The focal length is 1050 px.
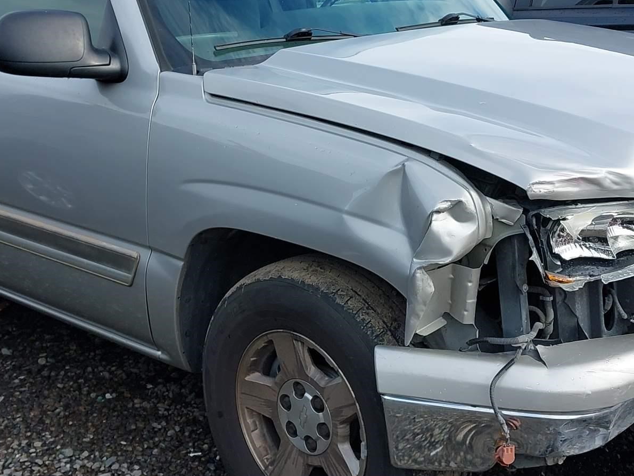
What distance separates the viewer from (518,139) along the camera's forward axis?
8.28ft

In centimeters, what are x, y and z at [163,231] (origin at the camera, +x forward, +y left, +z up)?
(319, 47, 2)

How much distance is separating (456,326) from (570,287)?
30 cm

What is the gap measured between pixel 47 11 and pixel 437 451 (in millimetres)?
1699

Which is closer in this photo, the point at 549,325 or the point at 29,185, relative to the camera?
the point at 549,325

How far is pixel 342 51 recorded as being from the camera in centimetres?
324

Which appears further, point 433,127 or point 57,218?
point 57,218

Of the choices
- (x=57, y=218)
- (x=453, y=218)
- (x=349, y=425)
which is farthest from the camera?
(x=57, y=218)

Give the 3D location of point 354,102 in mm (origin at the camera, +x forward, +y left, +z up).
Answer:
(2747, -97, 355)

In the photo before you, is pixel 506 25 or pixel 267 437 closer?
pixel 267 437

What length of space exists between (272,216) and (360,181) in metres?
0.34

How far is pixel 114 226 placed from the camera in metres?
3.35

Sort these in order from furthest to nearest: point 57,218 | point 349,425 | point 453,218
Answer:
point 57,218 → point 349,425 → point 453,218

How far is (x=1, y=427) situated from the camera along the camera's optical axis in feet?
12.7

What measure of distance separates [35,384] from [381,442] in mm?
2024

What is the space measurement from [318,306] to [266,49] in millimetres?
998

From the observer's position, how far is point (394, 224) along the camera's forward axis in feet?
8.26

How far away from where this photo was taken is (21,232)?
3704mm

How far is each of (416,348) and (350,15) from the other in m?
1.52

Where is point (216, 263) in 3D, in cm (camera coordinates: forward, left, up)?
(323, 31, -8)

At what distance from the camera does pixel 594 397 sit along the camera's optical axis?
2.34m

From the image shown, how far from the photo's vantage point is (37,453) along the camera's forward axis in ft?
12.1

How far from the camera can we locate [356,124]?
8.75ft
